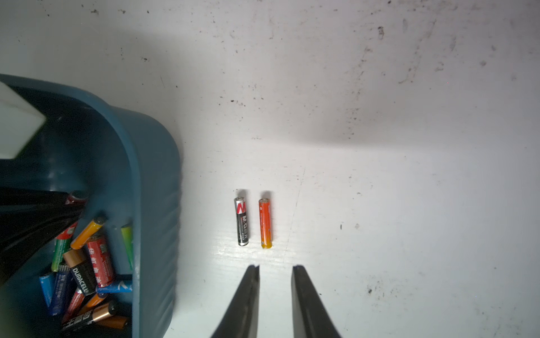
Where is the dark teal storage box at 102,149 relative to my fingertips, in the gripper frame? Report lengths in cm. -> 16.4 cm to the left, 2.1 cm up, 10.8 cm forward
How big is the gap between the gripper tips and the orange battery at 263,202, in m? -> 0.078 m
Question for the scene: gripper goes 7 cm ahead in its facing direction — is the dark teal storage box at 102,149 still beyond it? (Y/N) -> Y
